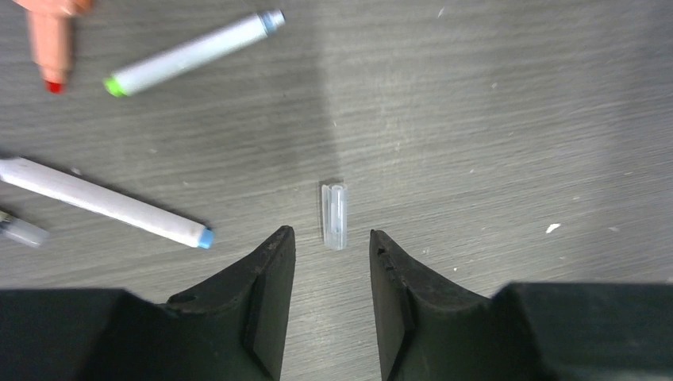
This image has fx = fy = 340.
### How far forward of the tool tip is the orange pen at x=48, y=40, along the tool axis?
Around 4.7 centimeters forward.

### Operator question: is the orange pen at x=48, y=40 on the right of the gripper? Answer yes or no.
No.

